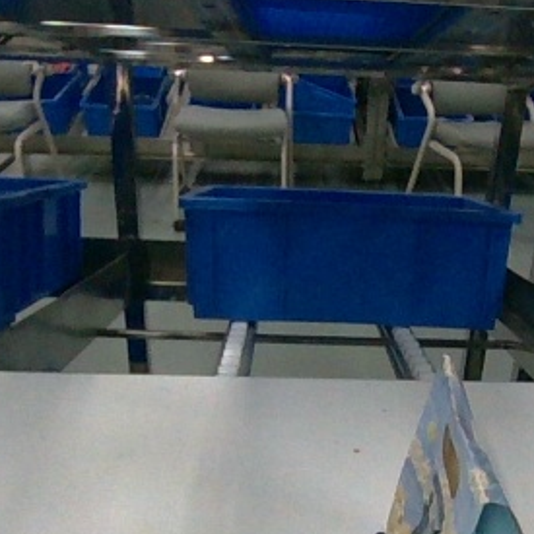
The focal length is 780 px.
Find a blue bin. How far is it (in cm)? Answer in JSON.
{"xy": [298, 255], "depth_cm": 107.3}
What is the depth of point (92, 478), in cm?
55.0
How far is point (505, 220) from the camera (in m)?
1.064
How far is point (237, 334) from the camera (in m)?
1.034
